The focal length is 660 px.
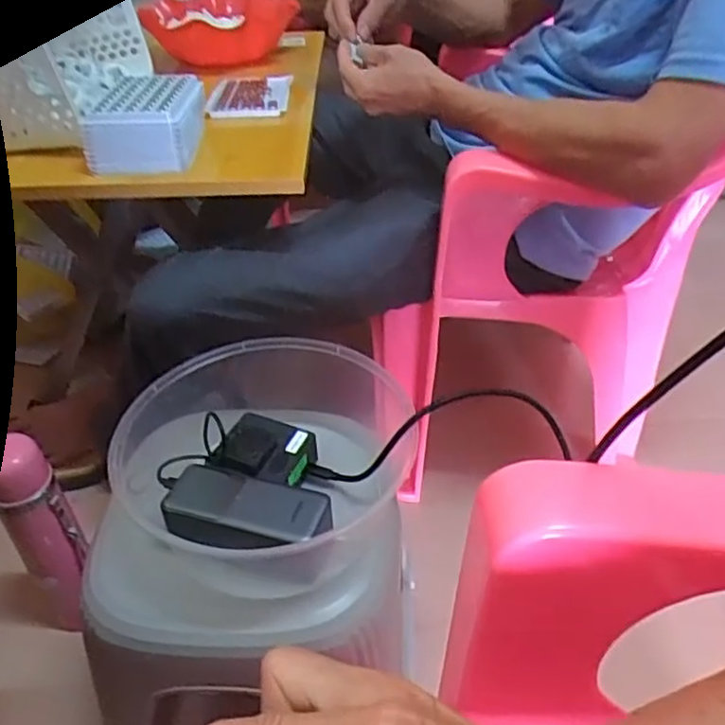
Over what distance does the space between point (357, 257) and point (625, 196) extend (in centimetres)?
26.4

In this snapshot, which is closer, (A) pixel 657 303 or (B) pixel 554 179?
(B) pixel 554 179

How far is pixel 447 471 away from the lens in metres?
1.02

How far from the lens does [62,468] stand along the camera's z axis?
39.13 inches

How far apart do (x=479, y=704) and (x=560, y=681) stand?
0.05m

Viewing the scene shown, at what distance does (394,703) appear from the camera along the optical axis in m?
0.23

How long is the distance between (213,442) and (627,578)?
393mm

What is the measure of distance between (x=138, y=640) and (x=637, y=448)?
0.78 metres

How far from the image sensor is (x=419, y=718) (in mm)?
227

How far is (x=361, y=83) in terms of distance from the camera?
699 millimetres

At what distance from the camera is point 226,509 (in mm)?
522

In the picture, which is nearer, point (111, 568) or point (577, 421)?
point (111, 568)

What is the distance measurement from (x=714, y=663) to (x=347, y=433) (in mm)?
359

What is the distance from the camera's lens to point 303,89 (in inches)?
37.07

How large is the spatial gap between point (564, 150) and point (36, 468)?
61.0 centimetres

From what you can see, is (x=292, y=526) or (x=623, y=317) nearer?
(x=292, y=526)

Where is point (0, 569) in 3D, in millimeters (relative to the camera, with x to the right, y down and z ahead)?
(-473, 270, 869)

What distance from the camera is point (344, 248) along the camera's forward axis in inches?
27.32

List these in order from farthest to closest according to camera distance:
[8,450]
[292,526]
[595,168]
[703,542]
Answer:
[8,450] → [595,168] → [292,526] → [703,542]

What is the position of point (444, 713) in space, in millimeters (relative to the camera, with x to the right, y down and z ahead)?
(30, 128, 243)

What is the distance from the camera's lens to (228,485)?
0.55 metres

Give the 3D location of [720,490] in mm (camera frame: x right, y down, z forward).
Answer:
(185, 66, 343)

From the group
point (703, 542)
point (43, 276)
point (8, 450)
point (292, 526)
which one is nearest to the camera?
point (703, 542)
